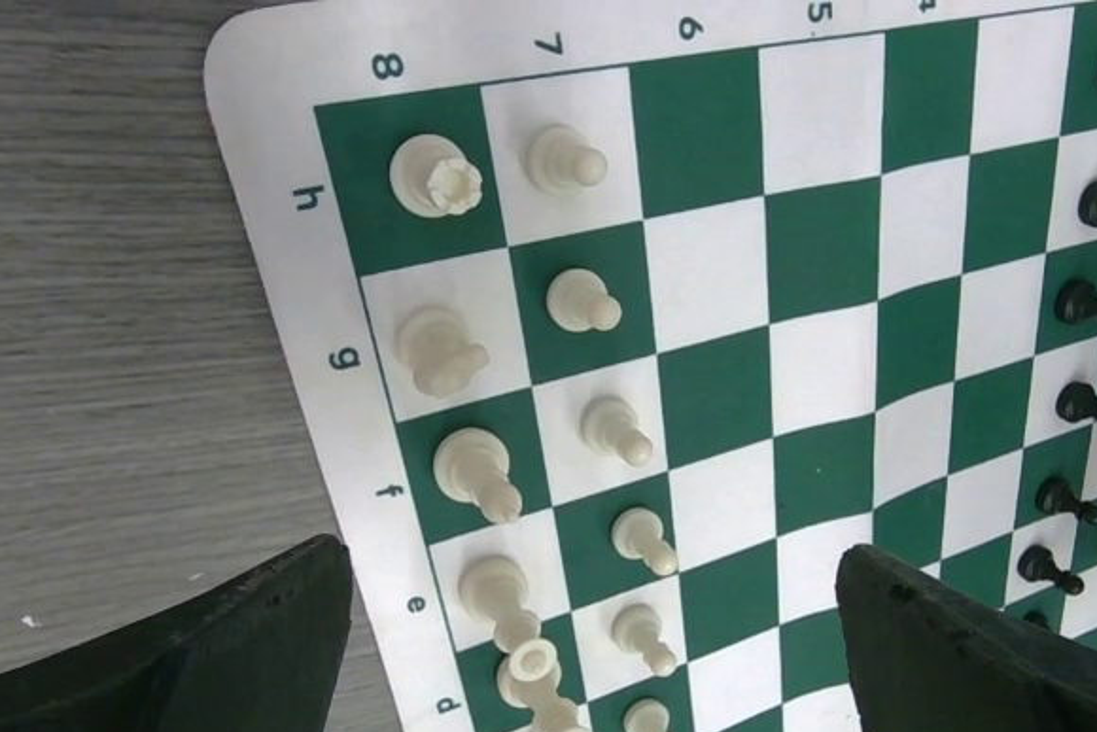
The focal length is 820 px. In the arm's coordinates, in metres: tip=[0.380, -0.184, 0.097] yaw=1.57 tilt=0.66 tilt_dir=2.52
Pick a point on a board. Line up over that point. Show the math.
Board: at (831, 237)
Where the gripper would land: (482, 442)
Offset right in the picture: about 0.108 m
Offset up in the picture: about 0.048 m
Picture right, in the arm's axes = (cos(yaw), sin(yaw)) = (cos(1.57), sin(1.57)) = (0.001, 1.000)
Picture up, in the arm's axes = (-sin(yaw), cos(yaw)) = (-1.000, 0.001)
Move = offset right * picture right + offset up * picture up = 0.108 * (0.001, 1.000) + 0.048 * (-1.000, 0.001) = (-0.048, 0.108) m
Target = tip + move = (0.380, -0.184) + (-0.048, 0.108) = (0.332, -0.076) m
Distance to move = sqrt((-0.048)^2 + 0.108^2) = 0.118 m
Lined up before moving (within 0.02 m)? 0.118 >= 0.02, so no
